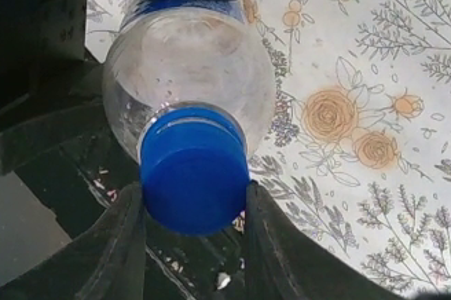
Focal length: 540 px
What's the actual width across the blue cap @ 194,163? 1.1 inches.
